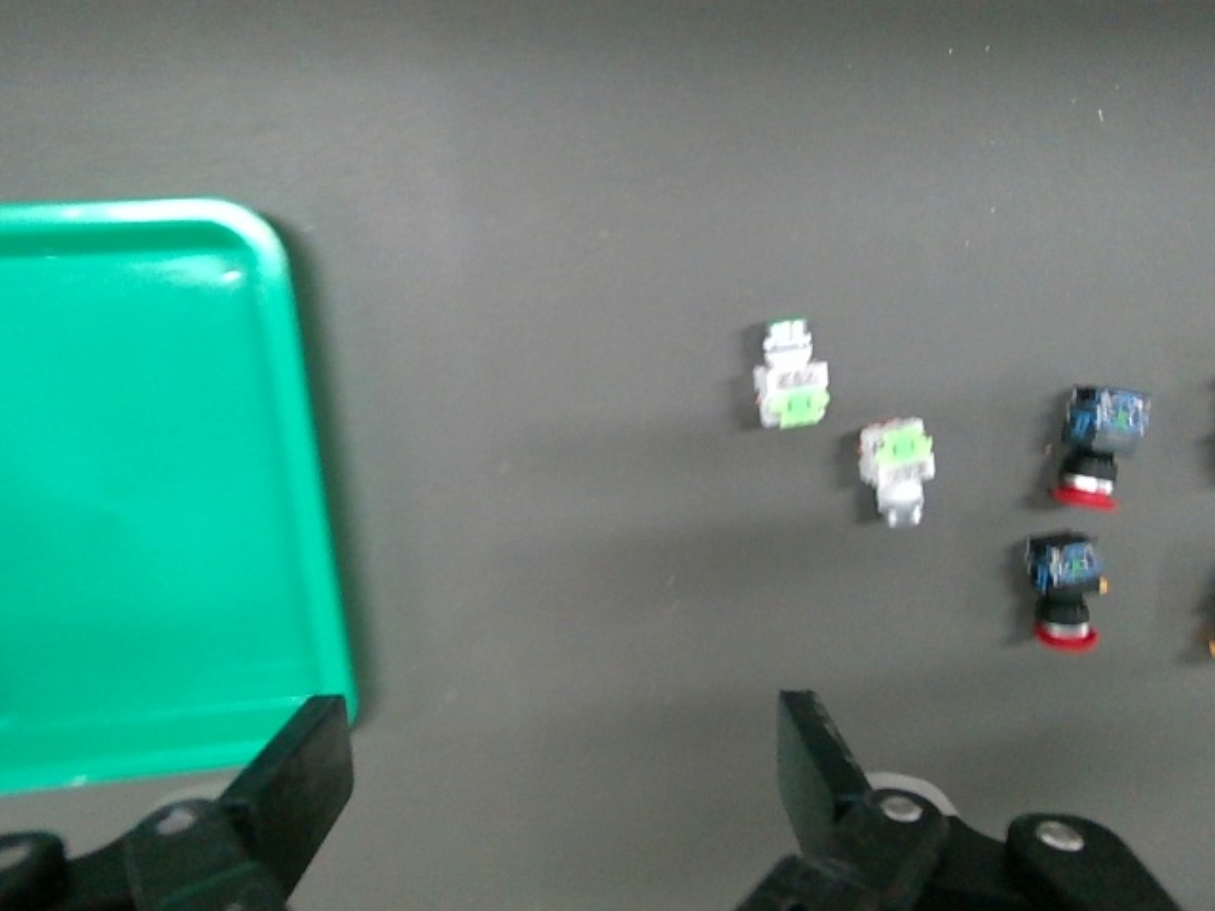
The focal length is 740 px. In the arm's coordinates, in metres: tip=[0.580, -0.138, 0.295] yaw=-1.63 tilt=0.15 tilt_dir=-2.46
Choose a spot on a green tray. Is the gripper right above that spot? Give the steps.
Green tray: at (171, 608)
Where the gripper would land: (547, 468)
Gap right in the picture ≈ -0.236 m
Gap up in the picture ≈ -0.080 m
Picture right, in the arm's axes = (cos(yaw), sin(yaw)) = (cos(-1.63), sin(-1.63)) = (-0.059, -0.998)
Picture up, in the arm's axes = (-sin(yaw), cos(yaw)) = (0.998, -0.059)
Move = gap right × picture right + gap up × picture up = -0.236 × (-0.059, -0.998) + (-0.080) × (0.998, -0.059) = (-0.066, 0.240) m
Goal = tip + move = (0.580, -0.138) + (-0.066, 0.240) = (0.514, 0.102) m
Distance to move = √((-0.066)² + 0.240²) = 0.249 m
Lined up (within 0.02 m)? 0.249 ≥ 0.02, so no
